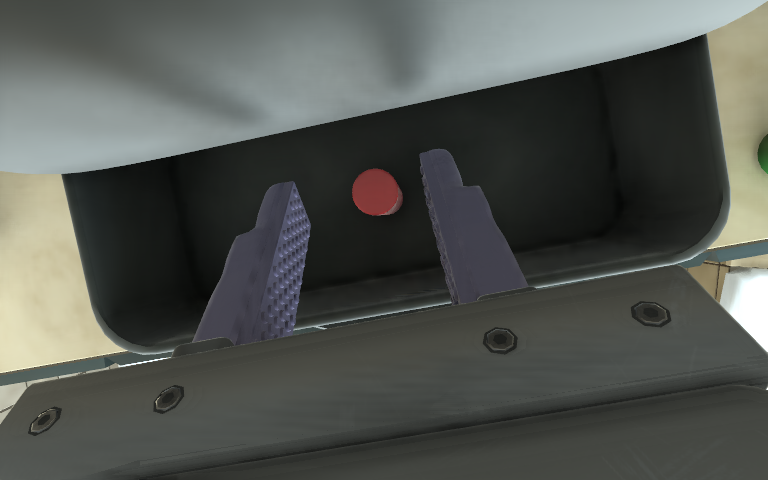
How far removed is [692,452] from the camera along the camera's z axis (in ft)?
0.14

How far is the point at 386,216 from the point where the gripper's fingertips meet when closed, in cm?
10.1

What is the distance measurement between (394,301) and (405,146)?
4.32 inches

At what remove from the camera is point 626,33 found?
0.448 ft

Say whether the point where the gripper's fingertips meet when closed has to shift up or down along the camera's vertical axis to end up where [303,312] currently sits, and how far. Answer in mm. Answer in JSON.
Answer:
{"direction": "down", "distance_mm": 51}

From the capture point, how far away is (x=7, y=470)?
60mm

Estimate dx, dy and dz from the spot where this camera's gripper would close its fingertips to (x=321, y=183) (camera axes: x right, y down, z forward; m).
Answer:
(-0.030, -0.016, 0.102)

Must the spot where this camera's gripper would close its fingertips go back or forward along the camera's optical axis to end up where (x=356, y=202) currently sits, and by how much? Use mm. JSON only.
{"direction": "forward", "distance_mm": 29}

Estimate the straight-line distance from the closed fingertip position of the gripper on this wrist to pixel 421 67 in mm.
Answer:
46

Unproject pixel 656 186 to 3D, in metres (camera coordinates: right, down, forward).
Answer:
(0.132, -0.026, 0.202)

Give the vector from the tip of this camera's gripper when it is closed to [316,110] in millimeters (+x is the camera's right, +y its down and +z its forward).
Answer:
(-17, -30, 3)

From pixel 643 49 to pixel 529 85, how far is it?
8.7 cm

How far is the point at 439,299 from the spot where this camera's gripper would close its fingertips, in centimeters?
5.6

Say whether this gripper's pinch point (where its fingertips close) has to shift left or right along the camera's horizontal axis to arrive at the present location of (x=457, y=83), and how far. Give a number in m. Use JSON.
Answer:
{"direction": "right", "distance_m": 0.035}

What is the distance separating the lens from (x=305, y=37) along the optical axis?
99mm

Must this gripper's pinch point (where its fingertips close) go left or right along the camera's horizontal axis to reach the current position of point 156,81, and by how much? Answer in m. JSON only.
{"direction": "left", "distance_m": 0.051}

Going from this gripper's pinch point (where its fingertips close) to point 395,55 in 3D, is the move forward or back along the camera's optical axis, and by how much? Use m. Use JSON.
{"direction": "back", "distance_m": 0.032}

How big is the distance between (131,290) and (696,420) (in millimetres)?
225

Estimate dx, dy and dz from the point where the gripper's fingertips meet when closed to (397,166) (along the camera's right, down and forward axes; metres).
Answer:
(0.016, -0.026, 0.098)

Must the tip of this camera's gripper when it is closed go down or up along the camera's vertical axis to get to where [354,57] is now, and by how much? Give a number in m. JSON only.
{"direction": "up", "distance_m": 0.033}
